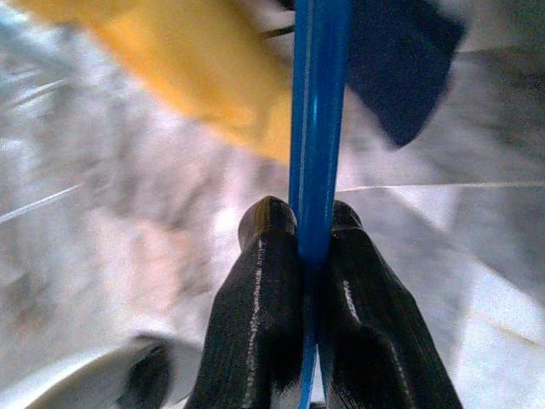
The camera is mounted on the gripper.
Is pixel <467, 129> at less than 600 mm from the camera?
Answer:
No
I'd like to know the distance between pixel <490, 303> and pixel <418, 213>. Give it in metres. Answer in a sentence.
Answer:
As the crow flies, pixel <490, 303> to pixel <418, 213> is 0.198 m.
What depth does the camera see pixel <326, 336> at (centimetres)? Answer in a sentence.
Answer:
From the viewpoint of this photo, pixel <326, 336> is 6.5 cm away.
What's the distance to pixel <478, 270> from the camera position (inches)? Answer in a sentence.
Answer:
The camera is separated from pixel <478, 270> by 24.2 in.
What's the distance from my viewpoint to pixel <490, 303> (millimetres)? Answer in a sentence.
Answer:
In camera coordinates, pixel <490, 303> has a depth of 600 mm.
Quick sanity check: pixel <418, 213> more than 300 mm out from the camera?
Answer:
Yes
